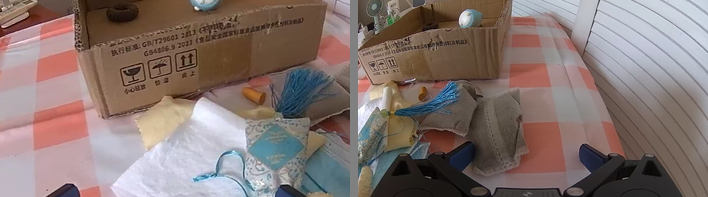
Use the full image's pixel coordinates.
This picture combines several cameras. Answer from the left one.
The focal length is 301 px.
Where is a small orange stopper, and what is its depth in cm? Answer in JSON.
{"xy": [254, 96], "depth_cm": 28.0}
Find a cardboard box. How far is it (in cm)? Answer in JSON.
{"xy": [213, 63], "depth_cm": 27.5}
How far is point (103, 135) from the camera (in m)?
0.27
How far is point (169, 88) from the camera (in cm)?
27.7
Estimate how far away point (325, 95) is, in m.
0.26
